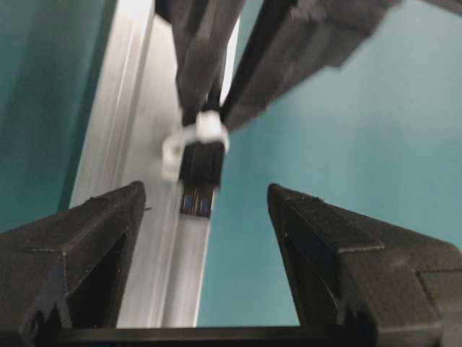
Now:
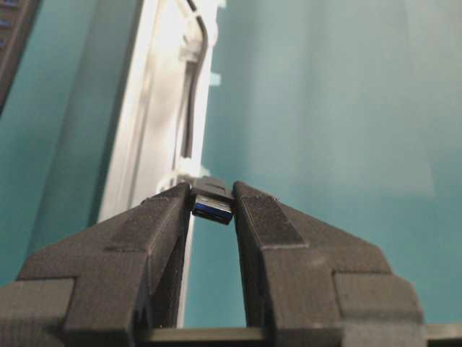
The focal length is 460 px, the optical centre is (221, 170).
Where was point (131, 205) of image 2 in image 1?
[124, 166]
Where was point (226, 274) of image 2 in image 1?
[255, 263]
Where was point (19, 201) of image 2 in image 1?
out of view
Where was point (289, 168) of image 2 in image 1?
[349, 114]
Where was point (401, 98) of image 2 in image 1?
out of view
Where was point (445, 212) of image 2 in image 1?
out of view
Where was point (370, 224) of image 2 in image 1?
[454, 200]
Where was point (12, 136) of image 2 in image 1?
out of view
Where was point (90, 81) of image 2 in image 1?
out of view
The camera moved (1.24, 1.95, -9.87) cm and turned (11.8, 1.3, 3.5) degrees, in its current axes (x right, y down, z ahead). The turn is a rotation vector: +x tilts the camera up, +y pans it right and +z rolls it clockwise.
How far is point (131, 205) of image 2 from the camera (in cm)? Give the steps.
Same point in image 1: (124, 166)
Lens distortion: small
Without the rotation = (124, 166) rotated by (-11.8, -1.3, -3.5) degrees = (114, 269)
Shift in y = 269 - 205 = 64 px
Pixels from centre = 269 - 170 = 99 px
Depth = (focal length * move down - pixels from centre * move ahead) / shift = (460 * 1.95 - 99 * (-9.87)) / 64 = (897 - (-977.13)) / 64 = 1874.13 / 64 = 29.3 cm
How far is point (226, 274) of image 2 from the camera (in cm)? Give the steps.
Same point in image 1: (255, 263)
Lens distortion: small
Without the rotation = (255, 263) rotated by (-11.8, -1.3, -3.5) degrees = (255, 365)
Shift in y = 365 - 274 = 91 px
Pixels from centre = 365 - 170 = 195 px
Depth = (focal length * move down - pixels from centre * move ahead) / shift = (460 * 1.95 - 195 * (-9.87)) / 91 = (897 - (-1924.65)) / 91 = 2821.65 / 91 = 31.0 cm
